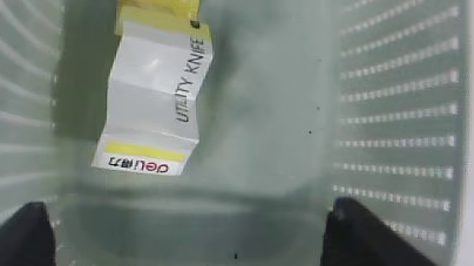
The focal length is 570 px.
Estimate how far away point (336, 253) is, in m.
0.109
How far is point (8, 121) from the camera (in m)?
0.199
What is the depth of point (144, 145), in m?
0.227
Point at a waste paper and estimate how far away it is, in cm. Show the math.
Pixel: (154, 95)
Endpoints: (113, 61), (207, 73)
Apparent size = √((207 - 113)² + (73 - 61)²) = 95 px
Real size ≈ 3.8 cm
Depth = focal length × real size / apparent size = 570 × 3.8 / 95 = 22.8 cm
